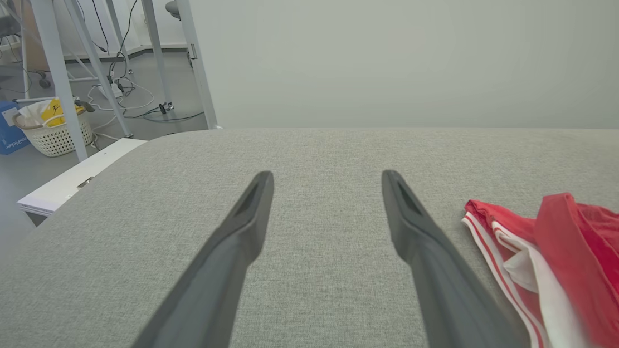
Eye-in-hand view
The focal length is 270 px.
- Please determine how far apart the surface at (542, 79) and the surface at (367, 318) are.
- about 27.2 in
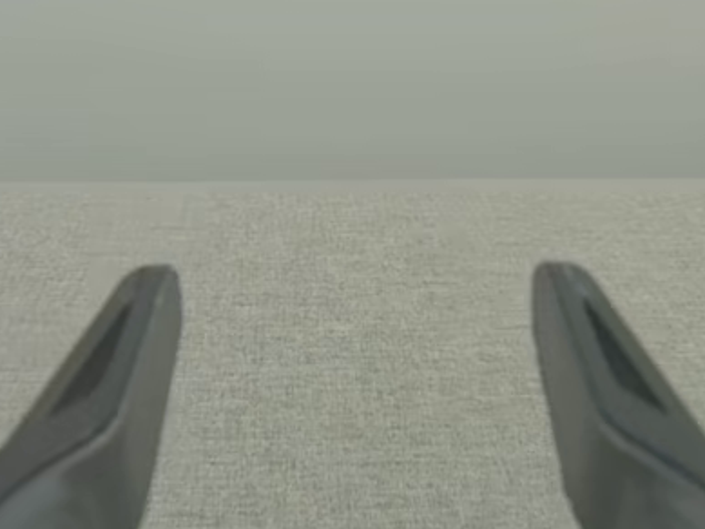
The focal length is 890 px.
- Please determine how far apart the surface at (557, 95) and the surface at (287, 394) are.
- about 16.4 in
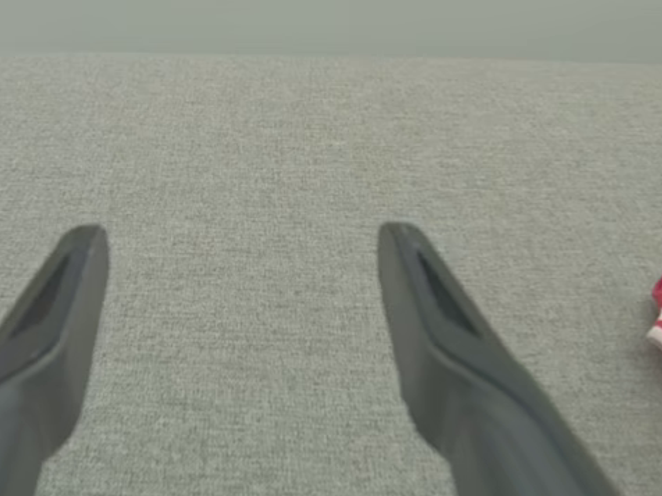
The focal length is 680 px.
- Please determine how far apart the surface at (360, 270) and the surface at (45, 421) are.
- about 7.3 in
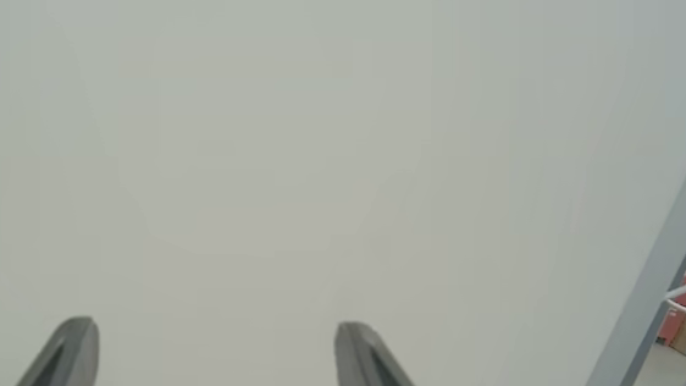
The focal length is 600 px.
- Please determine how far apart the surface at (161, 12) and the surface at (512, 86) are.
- about 10.4 in
